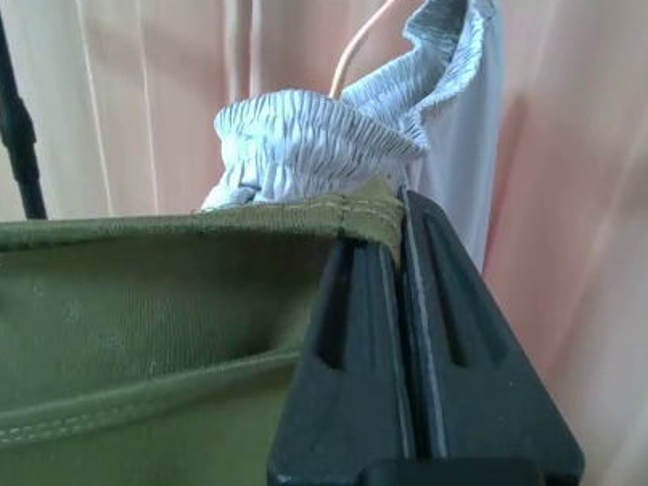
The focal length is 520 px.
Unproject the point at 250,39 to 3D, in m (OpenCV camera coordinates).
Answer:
(-0.088, -0.246, 0.630)

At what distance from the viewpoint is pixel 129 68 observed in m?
0.74

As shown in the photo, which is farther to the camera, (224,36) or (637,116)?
(224,36)

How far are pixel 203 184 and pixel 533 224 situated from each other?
1.560ft

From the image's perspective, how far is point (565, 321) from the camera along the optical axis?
1.993ft

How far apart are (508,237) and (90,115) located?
2.092 ft

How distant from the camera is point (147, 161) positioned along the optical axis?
821 mm

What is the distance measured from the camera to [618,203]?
51.0cm

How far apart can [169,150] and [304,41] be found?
29.2cm

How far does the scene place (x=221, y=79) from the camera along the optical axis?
675 mm

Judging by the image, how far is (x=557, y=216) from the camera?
550 millimetres

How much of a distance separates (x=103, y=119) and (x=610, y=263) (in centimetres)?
72.9

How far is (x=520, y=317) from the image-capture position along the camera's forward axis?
63.9 cm

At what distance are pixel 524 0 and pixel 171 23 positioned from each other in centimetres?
43.0

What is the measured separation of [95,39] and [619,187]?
27.38 inches

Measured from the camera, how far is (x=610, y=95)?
46.8 cm

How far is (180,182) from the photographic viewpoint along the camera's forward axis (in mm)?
800

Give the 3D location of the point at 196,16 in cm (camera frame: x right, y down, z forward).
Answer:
(-15.4, -27.7, 64.1)

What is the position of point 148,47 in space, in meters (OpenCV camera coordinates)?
(-0.231, -0.260, 0.699)
